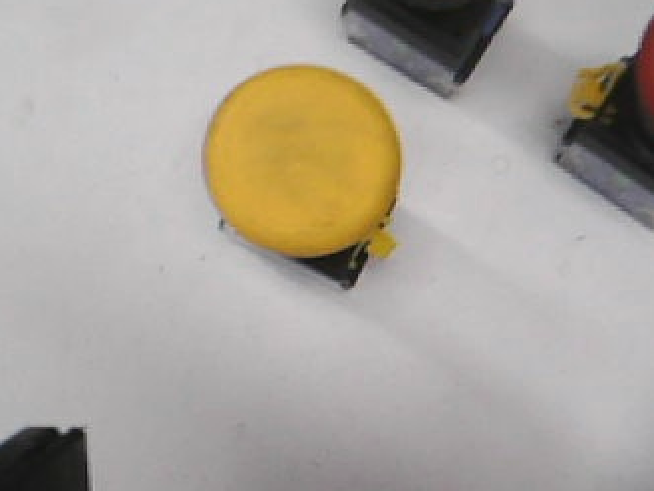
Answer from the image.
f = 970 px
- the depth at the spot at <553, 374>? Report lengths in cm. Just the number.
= 25.2
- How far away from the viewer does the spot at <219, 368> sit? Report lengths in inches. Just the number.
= 10.0
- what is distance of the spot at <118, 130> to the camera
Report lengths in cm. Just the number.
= 26.6
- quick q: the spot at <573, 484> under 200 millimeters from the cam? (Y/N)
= N
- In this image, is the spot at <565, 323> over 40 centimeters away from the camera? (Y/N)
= N
